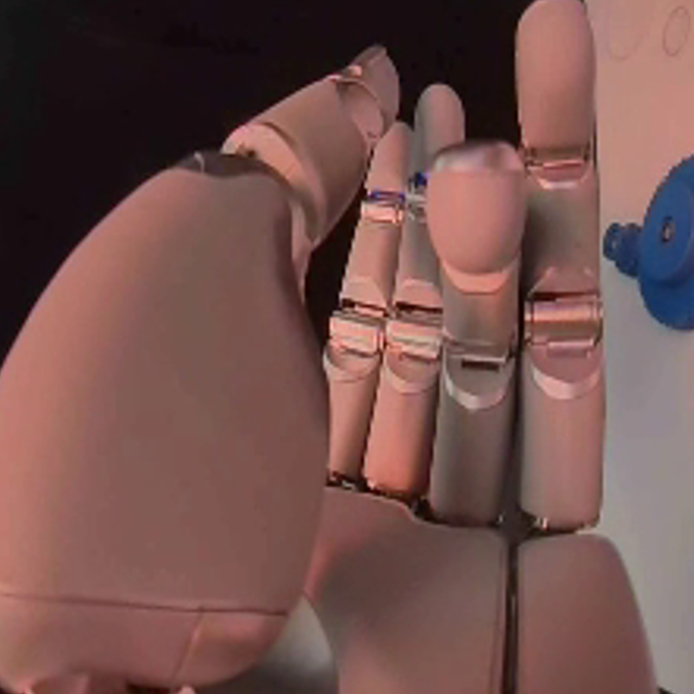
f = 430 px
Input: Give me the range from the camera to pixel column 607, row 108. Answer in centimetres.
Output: 24.7
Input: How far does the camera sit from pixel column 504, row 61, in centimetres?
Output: 64.9
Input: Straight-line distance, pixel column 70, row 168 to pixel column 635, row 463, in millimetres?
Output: 768
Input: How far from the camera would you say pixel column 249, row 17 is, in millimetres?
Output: 627
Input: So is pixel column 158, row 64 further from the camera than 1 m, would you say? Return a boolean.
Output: False
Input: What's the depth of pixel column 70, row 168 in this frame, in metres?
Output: 0.578
